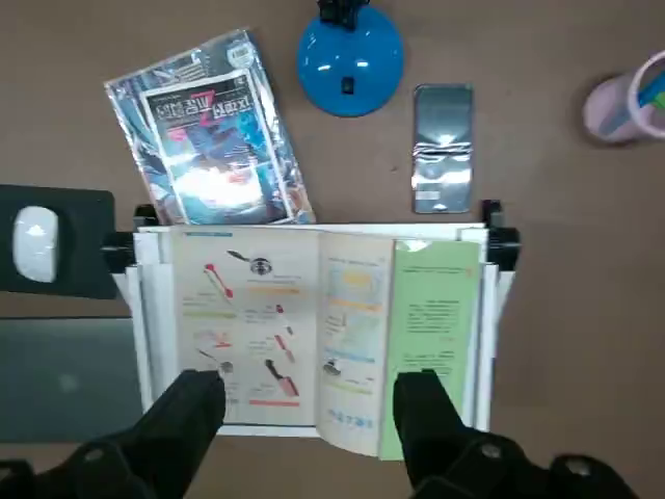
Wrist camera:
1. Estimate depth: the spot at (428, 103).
Roughly 52.3 centimeters
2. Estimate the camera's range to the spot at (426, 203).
Roughly 54.3 centimeters
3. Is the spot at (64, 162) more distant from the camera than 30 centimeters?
Yes
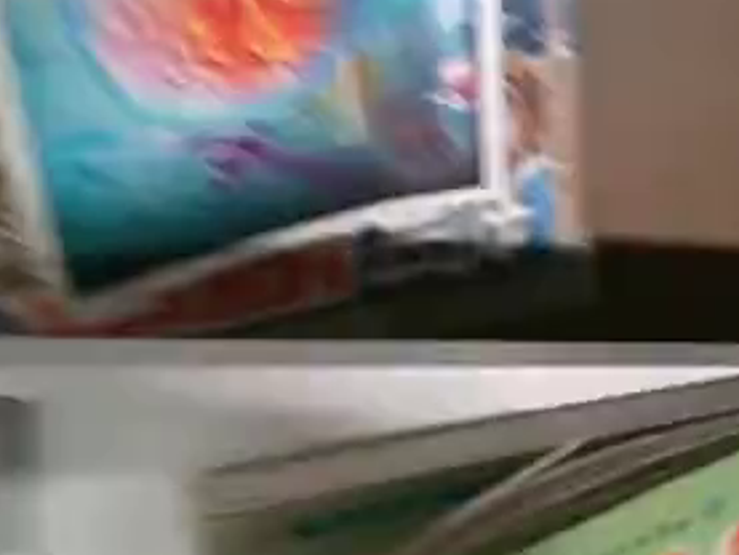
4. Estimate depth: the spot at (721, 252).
Roughly 36.5 centimeters
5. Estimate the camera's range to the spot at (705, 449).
Roughly 21.6 centimeters
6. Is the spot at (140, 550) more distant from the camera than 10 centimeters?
Yes
